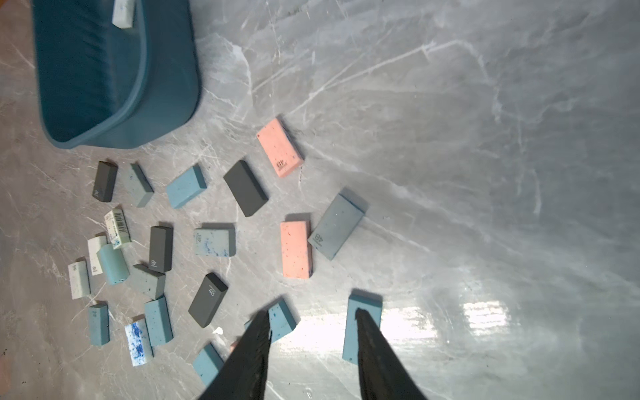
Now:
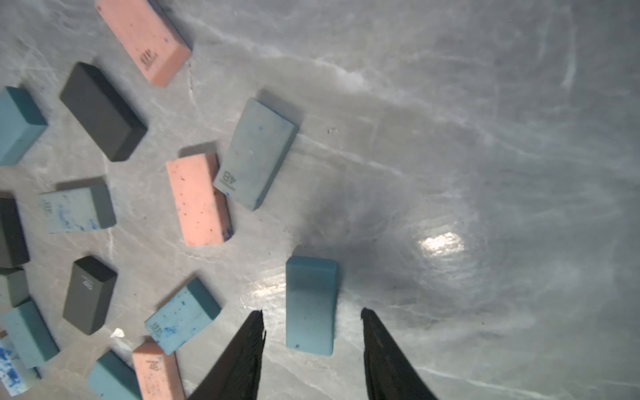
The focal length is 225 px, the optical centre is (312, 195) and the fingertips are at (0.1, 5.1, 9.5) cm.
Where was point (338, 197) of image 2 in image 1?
[386, 260]
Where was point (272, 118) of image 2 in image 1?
[350, 207]
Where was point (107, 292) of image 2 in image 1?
[220, 299]
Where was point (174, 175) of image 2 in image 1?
[284, 231]
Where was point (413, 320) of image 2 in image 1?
[436, 355]
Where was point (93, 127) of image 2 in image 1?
[238, 195]
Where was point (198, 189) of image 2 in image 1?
[298, 242]
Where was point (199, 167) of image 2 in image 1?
[301, 228]
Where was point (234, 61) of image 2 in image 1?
[328, 169]
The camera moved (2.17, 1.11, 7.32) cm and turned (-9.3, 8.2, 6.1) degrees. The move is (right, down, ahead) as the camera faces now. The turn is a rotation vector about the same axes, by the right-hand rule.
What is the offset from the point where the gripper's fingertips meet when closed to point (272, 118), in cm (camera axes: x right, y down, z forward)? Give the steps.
Match in image 1: (350, 207)
Lens distortion: small, but non-square pixels can throw off triangulation
Depth by eye ≈ 10.2 cm
Right of the camera ≈ -1.8 cm
Down from the camera ≈ -3.3 cm
Offset = (right, down, depth) - fingertips = (-1.8, -3.3, 10.2) - (0.1, 5.1, 9.5) = (-1.9, -8.4, 0.7) cm
Is that point where the fingertips would close? no
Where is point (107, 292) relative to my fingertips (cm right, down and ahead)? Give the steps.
Match in image 1: (220, 299)
Lens distortion: small
Without the rotation = (220, 299) rotated by (9.3, -8.2, -6.1) degrees = (197, 273)
Disparity in x = 197 - 107 = 90 px
Pixels from centre = 197 - 312 = -115 px
Depth = (focal length * move right - pixels from centre * move ahead) / disparity = (225 * 2.17 - (-115) * 7.32) / 90 = (488.25 - (-841.8)) / 90 = 1330.05 / 90 = 14.8 cm
Right of the camera ≈ -13.6 cm
Down from the camera ≈ 6.0 cm
Offset = (right, down, depth) - fingertips = (-13.6, 6.0, 14.8) - (0.1, 5.1, 9.5) = (-13.7, 0.9, 5.3) cm
Is that point where the fingertips would close? no
